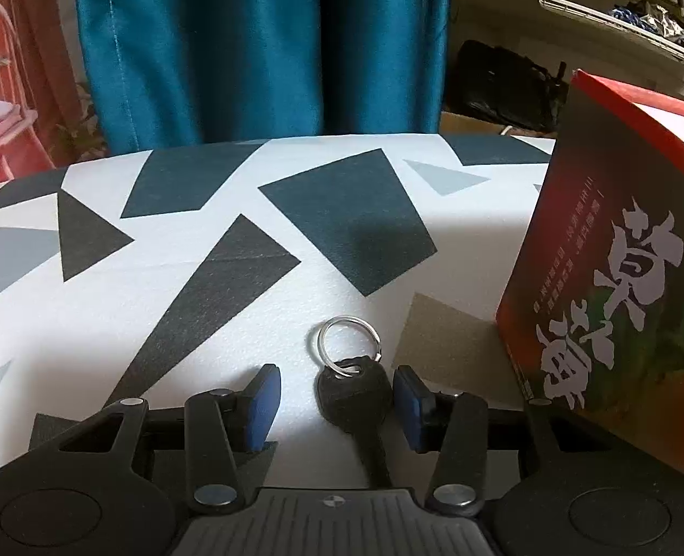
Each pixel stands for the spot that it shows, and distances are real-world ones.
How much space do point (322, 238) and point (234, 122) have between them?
0.178 m

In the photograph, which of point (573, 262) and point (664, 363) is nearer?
point (664, 363)

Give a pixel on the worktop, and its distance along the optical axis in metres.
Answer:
(70, 292), 0.200 metres

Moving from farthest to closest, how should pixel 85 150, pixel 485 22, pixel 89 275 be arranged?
pixel 485 22, pixel 85 150, pixel 89 275

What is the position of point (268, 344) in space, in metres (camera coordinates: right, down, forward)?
(-0.033, 0.030, 0.182)

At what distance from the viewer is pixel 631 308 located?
92 mm

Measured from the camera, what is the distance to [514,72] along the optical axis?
28.35 inches

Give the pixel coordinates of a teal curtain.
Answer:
[261, 19]

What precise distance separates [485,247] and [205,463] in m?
0.207

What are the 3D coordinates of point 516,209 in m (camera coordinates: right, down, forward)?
(0.122, -0.048, 0.265)

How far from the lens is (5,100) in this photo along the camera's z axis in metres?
0.514

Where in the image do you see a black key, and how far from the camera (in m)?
(355,396), 0.161 m

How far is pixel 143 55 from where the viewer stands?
27.6 cm

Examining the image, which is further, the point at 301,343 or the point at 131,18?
the point at 131,18

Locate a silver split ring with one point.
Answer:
[347,339]

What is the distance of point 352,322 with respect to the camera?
0.192 meters

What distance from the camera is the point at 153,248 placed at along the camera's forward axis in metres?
0.228

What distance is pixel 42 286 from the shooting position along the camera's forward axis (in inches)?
7.97

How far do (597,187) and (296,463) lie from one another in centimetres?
14.2

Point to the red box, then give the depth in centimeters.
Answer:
(669,292), 7.7 centimeters

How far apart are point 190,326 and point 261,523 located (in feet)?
0.487

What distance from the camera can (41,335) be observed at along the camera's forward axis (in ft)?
0.579
